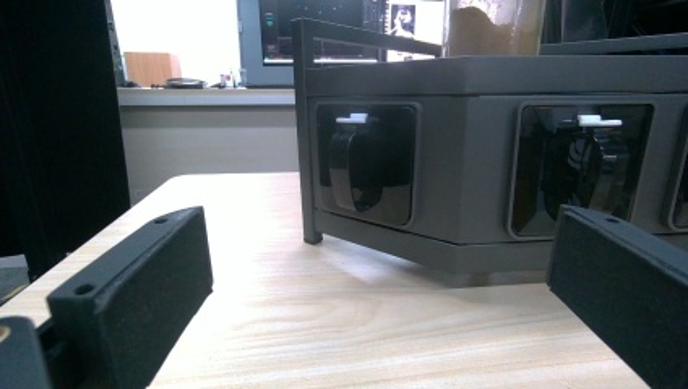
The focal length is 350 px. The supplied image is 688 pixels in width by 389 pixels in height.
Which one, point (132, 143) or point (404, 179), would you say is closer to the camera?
point (404, 179)

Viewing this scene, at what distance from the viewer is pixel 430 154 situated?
0.24 meters

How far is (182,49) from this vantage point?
11.771ft

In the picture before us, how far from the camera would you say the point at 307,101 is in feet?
0.97

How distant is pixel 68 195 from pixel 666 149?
1535 millimetres

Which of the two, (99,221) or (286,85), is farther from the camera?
(286,85)

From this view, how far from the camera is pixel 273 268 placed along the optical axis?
0.27 m

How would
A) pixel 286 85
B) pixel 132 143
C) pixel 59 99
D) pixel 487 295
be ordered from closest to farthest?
pixel 487 295 < pixel 59 99 < pixel 132 143 < pixel 286 85

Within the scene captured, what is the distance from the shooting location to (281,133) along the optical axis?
5.246 feet

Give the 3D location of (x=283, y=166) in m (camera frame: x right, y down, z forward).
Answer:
(-0.282, -0.137, 1.641)

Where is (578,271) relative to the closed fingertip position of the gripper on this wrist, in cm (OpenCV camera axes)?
(5.0, 1.2, -2.5)

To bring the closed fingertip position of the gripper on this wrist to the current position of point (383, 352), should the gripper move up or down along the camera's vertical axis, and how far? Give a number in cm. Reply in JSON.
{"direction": "down", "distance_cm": 7.3}

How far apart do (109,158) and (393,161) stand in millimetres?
1309

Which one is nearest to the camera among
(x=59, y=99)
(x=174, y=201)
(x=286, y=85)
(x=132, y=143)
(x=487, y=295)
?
(x=487, y=295)

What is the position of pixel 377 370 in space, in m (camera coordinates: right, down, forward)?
(0.016, 0.084, 0.168)

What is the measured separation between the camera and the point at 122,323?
0.197 feet

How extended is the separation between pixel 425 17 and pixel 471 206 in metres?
1.87

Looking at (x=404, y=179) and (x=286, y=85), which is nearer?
(x=404, y=179)

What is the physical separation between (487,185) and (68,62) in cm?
140.7

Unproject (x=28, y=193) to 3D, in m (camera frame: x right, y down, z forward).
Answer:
(-1.028, -0.006, 1.141)

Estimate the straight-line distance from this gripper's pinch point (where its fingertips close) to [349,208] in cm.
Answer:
15.5

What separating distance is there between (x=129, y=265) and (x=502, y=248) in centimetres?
23.2

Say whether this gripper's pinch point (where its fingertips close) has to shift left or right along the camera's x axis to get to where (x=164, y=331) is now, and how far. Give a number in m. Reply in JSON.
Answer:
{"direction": "left", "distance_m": 0.047}

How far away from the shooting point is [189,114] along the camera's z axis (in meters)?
1.51

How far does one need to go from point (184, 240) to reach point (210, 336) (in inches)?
5.15

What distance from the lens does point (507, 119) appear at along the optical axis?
0.722 feet

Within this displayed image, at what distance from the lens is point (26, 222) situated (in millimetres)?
1155
